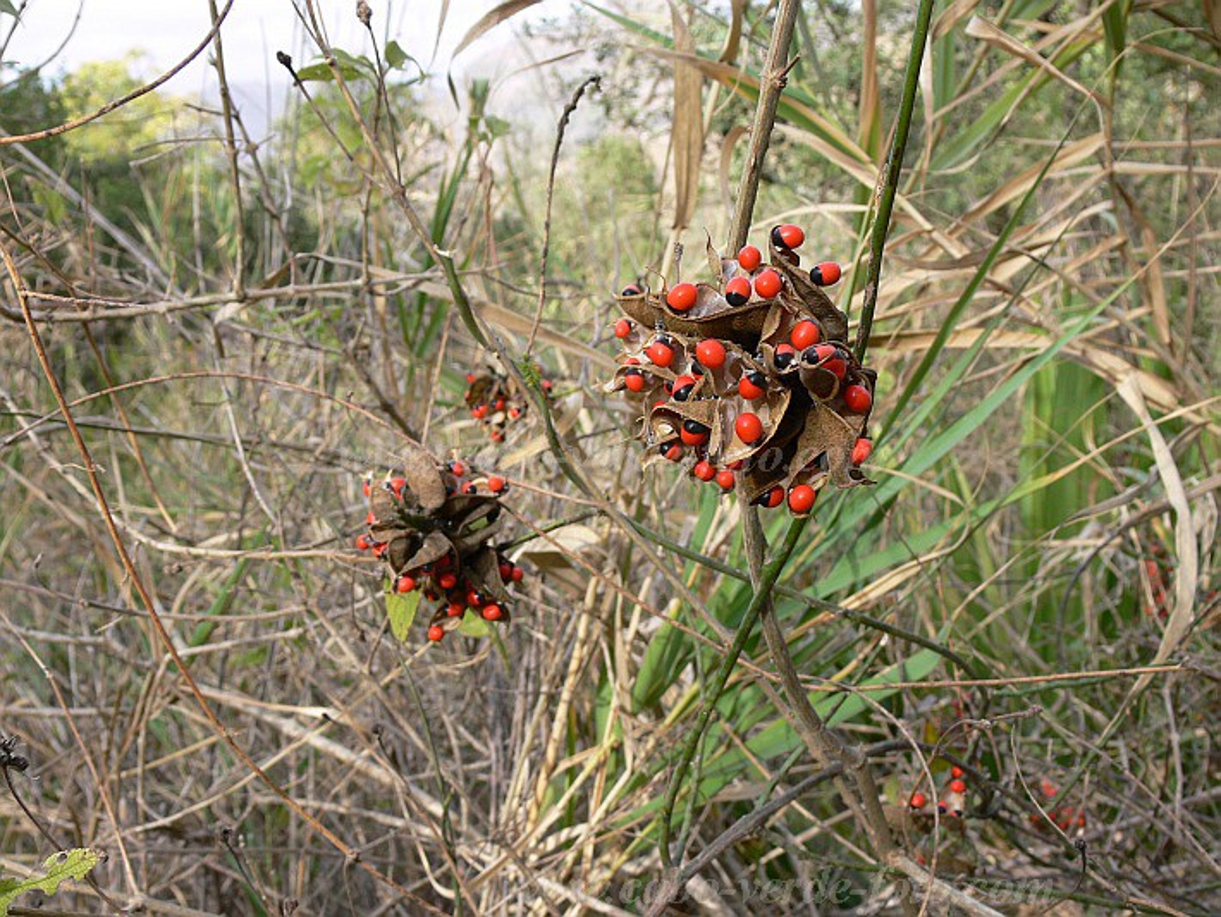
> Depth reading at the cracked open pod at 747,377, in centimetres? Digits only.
29.1
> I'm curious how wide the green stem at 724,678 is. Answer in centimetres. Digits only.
0.3
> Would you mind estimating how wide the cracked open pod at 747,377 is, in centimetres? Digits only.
5.3
